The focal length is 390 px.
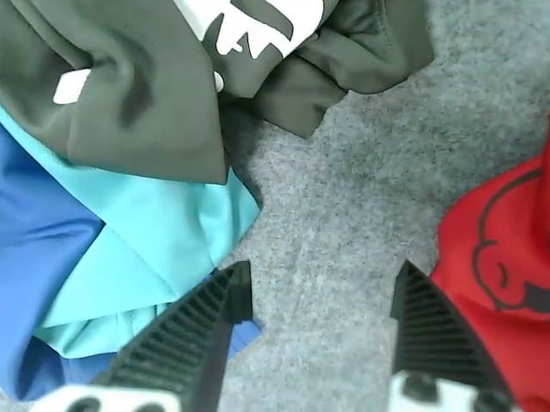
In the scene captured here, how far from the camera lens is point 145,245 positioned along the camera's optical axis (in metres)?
0.17

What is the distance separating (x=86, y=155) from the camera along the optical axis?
13.9 cm

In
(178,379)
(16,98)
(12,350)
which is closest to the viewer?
(178,379)

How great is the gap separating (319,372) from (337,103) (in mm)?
139

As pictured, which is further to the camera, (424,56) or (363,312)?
(363,312)

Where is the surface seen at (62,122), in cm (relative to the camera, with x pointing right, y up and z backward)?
(-7.4, 3.0, -13.6)

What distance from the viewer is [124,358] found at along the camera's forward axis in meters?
0.09

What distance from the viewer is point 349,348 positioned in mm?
203

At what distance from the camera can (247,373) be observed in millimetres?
209

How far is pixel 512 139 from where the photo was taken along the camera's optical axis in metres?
0.19

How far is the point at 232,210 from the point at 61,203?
75 mm

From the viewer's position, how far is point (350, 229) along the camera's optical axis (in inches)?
7.80

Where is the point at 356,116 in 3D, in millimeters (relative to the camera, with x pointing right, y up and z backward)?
(41, 45, -193)

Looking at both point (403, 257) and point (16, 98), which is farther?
point (403, 257)

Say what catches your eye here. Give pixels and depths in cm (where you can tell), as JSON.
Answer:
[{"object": "teal shirt", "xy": [145, 257], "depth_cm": 17.6}, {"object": "dark shirt", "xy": [130, 86], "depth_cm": 13.8}, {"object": "red shirt", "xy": [498, 257]}]

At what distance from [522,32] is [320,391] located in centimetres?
20.5

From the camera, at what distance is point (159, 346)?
91mm

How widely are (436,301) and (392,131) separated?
0.352 ft
